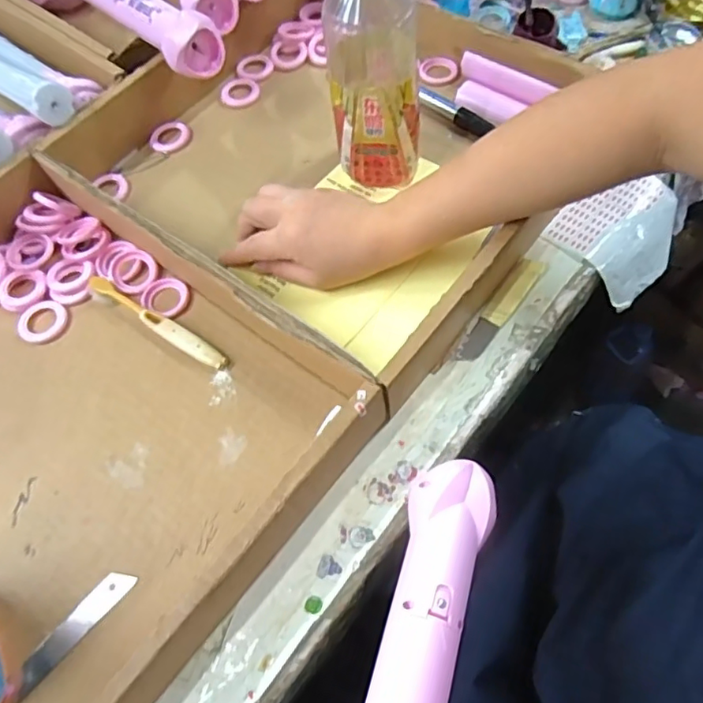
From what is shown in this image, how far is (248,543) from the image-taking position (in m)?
0.321

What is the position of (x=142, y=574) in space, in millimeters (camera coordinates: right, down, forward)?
(-131, 141, 369)

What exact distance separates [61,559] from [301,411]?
180mm

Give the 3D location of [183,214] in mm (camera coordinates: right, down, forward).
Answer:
(-145, -119, 519)

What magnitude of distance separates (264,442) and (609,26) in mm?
535

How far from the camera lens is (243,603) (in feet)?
1.183

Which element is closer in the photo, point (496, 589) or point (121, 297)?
point (496, 589)

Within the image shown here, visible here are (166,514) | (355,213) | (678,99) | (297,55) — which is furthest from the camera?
(297,55)

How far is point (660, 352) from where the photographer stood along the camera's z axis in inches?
40.79

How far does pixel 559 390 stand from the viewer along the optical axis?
1.142 m

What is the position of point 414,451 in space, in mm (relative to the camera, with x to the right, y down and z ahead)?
(45, 70, 393)

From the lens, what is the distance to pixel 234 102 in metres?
0.577

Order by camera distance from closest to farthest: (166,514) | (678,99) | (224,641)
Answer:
(678,99) < (224,641) < (166,514)

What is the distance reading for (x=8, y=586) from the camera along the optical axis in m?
0.379

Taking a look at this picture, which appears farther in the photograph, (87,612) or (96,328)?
(96,328)

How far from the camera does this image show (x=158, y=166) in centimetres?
54.5

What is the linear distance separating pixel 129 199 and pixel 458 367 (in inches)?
13.10

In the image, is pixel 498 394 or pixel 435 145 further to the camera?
pixel 435 145

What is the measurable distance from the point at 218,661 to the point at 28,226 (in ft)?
1.241

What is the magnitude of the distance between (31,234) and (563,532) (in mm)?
494

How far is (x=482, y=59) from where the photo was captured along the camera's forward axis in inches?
20.91

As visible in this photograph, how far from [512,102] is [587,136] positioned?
0.667 ft

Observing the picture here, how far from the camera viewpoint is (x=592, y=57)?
1.789 feet
